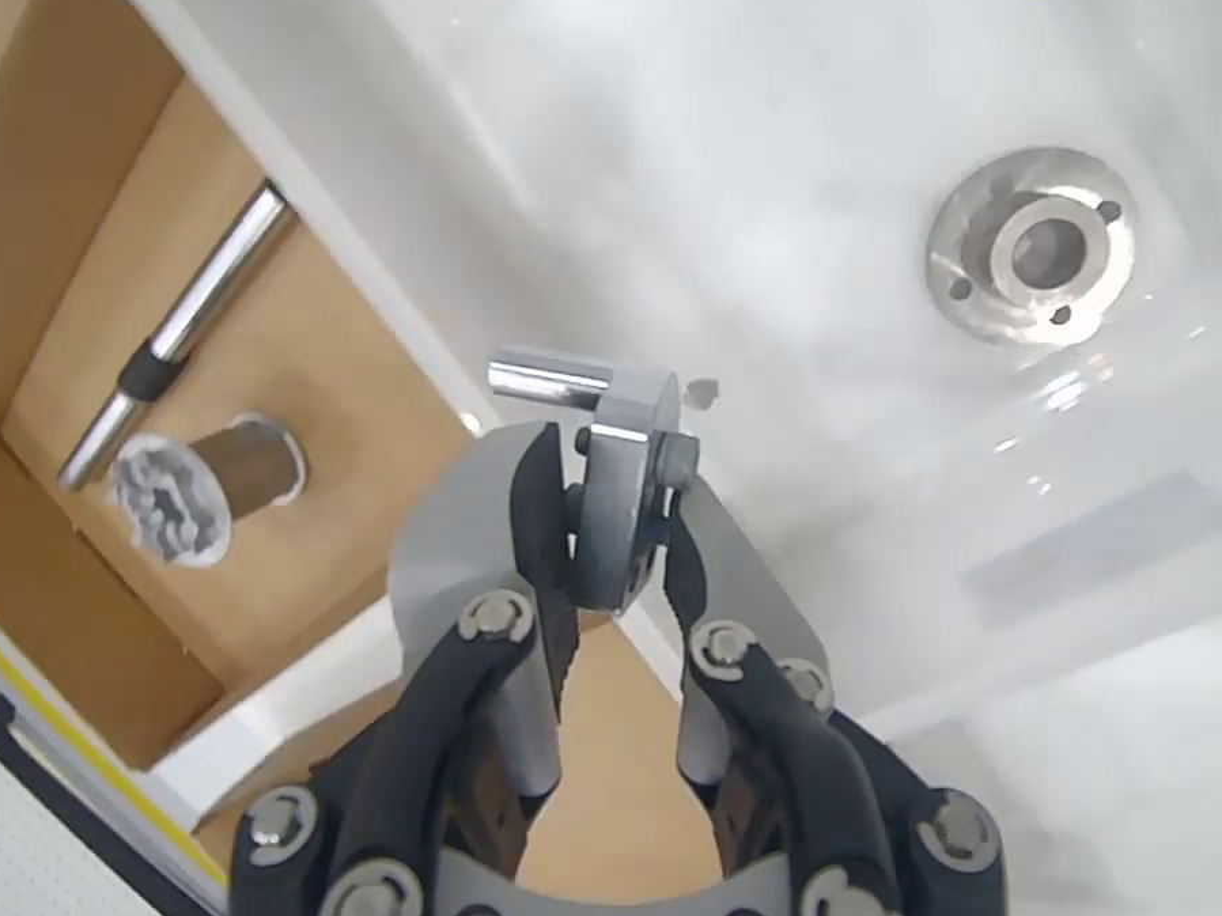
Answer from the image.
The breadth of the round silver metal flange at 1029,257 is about 2.3 in.
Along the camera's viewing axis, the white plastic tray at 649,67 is 7.8 in out.
